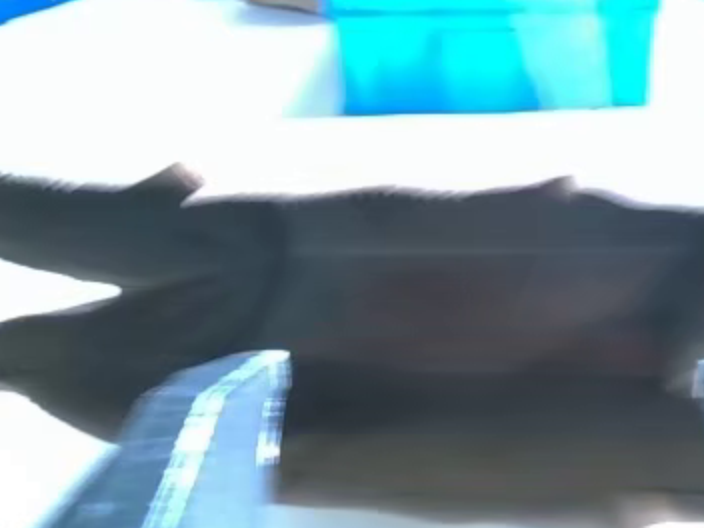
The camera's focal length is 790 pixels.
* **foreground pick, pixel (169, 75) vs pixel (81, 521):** pixel (81, 521)
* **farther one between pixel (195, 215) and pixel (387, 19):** pixel (387, 19)
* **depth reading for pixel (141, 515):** 7cm
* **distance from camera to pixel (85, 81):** 55cm
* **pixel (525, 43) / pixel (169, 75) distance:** 25cm
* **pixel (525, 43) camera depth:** 40cm
